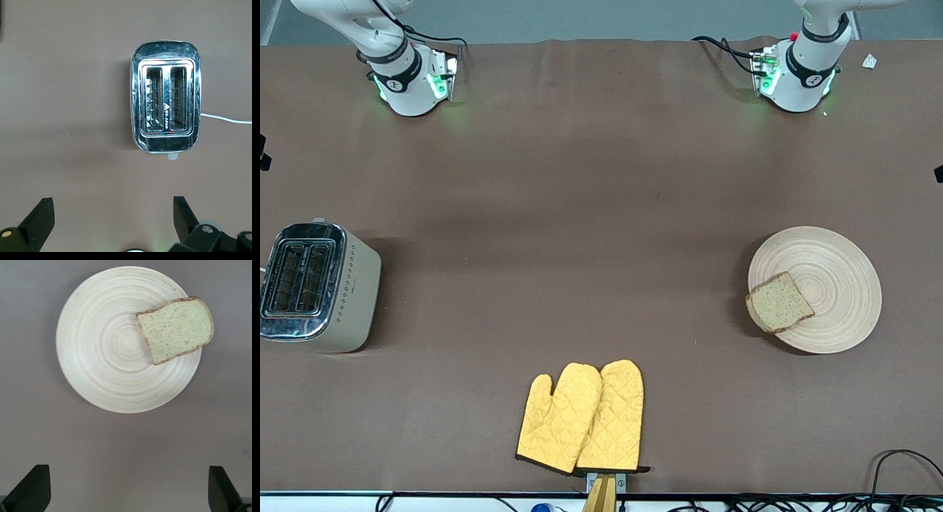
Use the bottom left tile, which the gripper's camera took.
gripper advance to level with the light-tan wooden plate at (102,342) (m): 0.424
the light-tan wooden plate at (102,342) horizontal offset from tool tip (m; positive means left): +0.085
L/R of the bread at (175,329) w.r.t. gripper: right
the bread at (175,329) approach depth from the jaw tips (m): 0.410
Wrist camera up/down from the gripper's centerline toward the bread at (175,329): up
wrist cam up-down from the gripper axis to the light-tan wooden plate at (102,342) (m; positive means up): +0.106
